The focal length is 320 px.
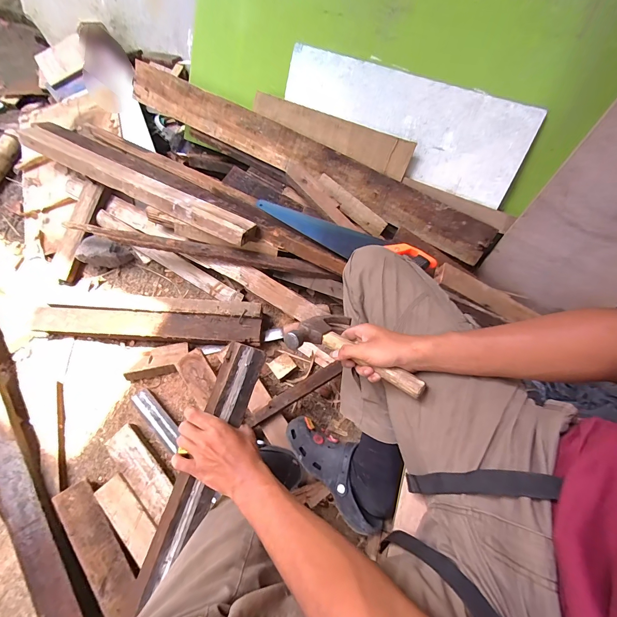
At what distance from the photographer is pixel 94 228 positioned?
0.79m

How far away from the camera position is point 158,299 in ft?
2.62

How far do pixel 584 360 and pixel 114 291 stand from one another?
97.0 centimetres

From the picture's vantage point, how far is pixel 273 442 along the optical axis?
692mm

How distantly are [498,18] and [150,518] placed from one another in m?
1.27

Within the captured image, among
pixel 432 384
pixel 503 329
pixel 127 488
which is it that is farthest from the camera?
pixel 127 488

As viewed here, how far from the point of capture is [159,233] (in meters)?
0.85

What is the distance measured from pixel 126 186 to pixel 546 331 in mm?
909

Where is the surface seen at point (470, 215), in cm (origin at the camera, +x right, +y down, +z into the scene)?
(38.6, -22.1, 76.9)

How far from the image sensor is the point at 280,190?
0.87 meters

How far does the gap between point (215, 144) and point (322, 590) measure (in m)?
0.97

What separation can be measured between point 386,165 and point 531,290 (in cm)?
48.9

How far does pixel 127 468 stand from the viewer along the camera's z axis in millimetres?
666

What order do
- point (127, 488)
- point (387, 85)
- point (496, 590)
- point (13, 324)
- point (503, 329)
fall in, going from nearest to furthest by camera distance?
1. point (496, 590)
2. point (503, 329)
3. point (127, 488)
4. point (387, 85)
5. point (13, 324)

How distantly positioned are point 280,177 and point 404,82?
14.19 inches

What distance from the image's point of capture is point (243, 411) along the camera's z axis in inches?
19.53

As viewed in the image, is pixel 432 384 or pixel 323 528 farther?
pixel 432 384

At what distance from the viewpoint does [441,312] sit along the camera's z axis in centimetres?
50.3

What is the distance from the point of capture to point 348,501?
23.84 inches

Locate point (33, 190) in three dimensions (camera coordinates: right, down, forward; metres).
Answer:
(-0.815, -0.351, 0.958)

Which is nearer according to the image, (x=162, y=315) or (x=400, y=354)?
(x=400, y=354)

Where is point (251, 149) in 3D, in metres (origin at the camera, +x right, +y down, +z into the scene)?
(-0.154, -0.428, 0.869)
